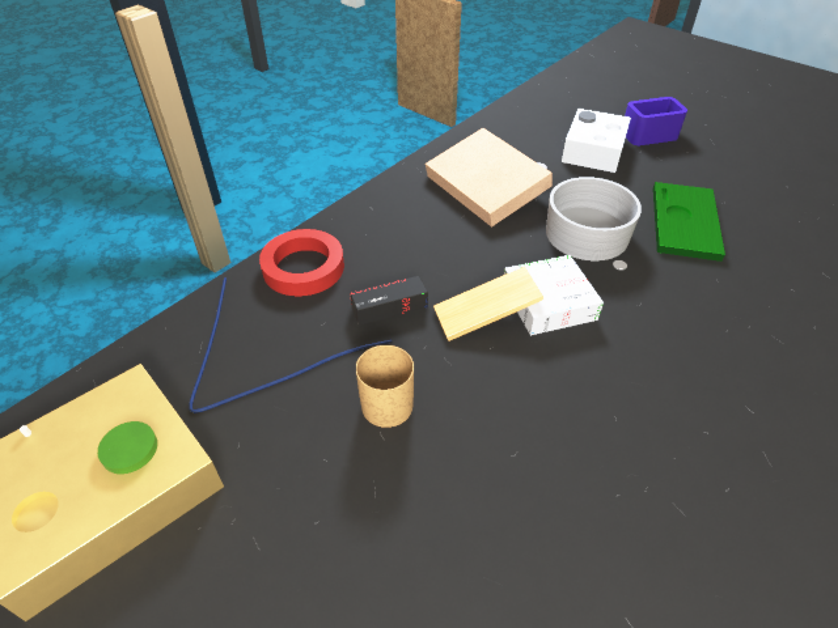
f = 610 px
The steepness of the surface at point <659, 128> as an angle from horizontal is 90°.
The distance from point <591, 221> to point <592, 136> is 187 millimetres.
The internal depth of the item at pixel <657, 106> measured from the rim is 45 millimetres.
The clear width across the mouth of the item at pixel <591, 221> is 117 millimetres.
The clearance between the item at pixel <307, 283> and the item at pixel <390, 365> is 178 millimetres.
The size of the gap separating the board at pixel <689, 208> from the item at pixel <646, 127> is 131 millimetres.
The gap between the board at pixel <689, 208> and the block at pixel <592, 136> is 68 millimetres.
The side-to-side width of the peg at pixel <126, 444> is 52 millimetres.
